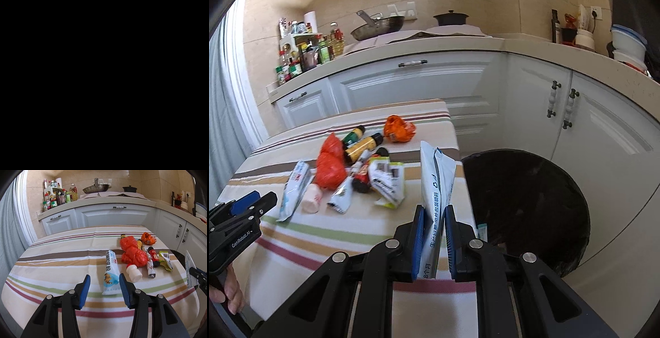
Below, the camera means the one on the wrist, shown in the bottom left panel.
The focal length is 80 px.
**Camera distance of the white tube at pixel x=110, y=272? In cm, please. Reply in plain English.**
As far as I can tell, the white tube at pixel x=110, y=272 is 15.1 cm from the camera.

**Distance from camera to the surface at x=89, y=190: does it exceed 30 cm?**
yes

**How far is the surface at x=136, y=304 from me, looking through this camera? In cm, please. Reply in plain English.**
From where the picture was taken, the surface at x=136, y=304 is about 6.4 cm away.

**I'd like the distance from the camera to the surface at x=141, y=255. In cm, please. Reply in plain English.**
The surface at x=141, y=255 has a depth from the camera of 16.3 cm.

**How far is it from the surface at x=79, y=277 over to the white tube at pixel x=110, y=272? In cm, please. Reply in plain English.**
The straight-line distance between the surface at x=79, y=277 and the white tube at pixel x=110, y=272 is 7.7 cm.

